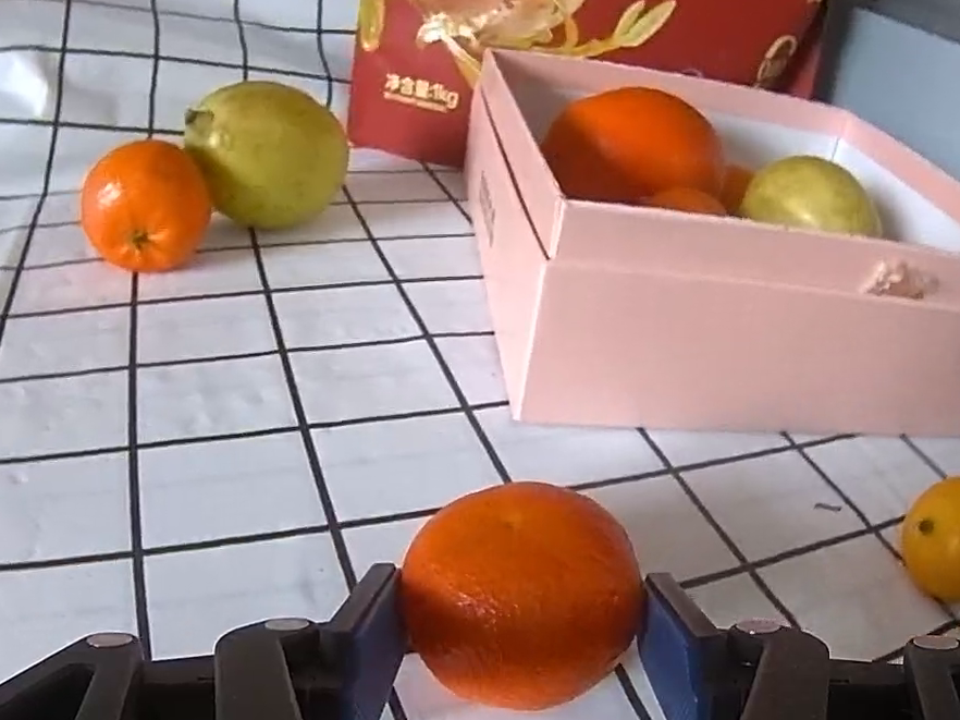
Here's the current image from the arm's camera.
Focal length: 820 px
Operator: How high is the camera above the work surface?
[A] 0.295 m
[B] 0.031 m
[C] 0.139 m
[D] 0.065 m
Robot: [C]
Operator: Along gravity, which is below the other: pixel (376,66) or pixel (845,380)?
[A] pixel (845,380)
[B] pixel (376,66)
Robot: [A]
